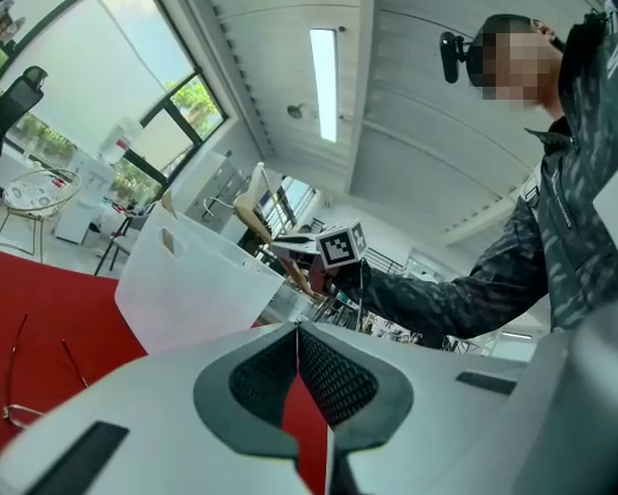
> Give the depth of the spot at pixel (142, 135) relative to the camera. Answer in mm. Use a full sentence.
In this image, the depth of the spot at pixel (142, 135) is roughly 1589 millimetres.
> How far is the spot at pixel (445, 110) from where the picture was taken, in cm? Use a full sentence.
From where the picture was taken, the spot at pixel (445, 110) is about 122.6 centimetres away.
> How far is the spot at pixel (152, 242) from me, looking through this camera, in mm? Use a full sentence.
Seen from the camera, the spot at pixel (152, 242) lies at a depth of 264 millimetres.
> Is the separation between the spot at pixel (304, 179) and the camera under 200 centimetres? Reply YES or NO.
NO
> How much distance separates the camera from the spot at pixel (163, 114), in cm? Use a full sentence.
Along the camera's viewing axis, the spot at pixel (163, 114) is 164.8 centimetres out.
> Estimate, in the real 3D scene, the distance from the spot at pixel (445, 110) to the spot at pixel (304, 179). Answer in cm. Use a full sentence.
As the crow flies, the spot at pixel (445, 110) to the spot at pixel (304, 179) is 264.8 centimetres.
